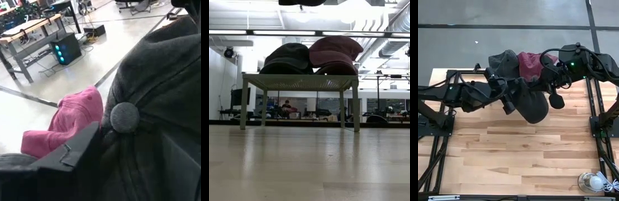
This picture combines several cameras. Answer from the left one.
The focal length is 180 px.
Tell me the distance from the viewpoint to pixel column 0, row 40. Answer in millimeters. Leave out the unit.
3054
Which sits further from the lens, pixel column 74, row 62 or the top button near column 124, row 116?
pixel column 74, row 62
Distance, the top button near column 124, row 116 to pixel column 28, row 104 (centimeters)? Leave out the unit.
303.2
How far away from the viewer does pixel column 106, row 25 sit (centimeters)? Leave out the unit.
512.1
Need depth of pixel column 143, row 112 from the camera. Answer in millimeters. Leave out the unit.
97
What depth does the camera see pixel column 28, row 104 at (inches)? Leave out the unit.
114.4
